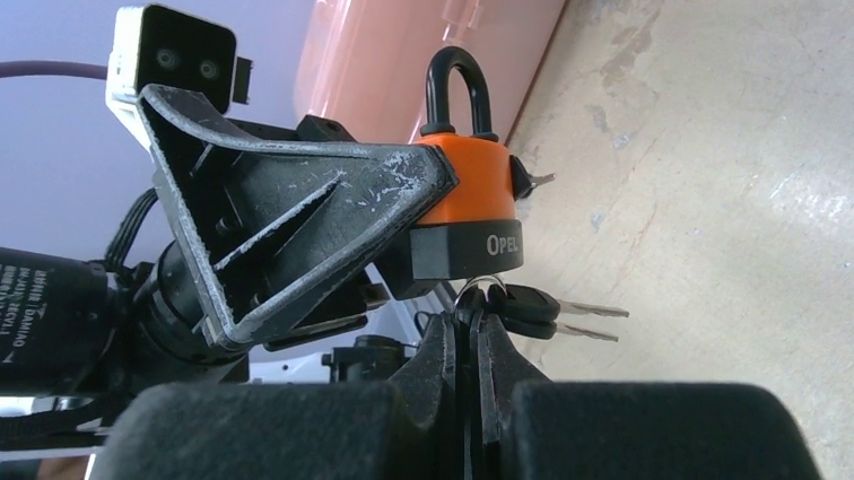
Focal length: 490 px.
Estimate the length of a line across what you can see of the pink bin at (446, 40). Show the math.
Real size ≈ 26.6 cm
Edges: (306, 40), (548, 40)
Size in the image = 548 − 306 = 242 px
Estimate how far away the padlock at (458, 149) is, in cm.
15.0
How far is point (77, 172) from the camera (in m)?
0.58
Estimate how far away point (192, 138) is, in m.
0.18
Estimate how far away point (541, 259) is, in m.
0.48
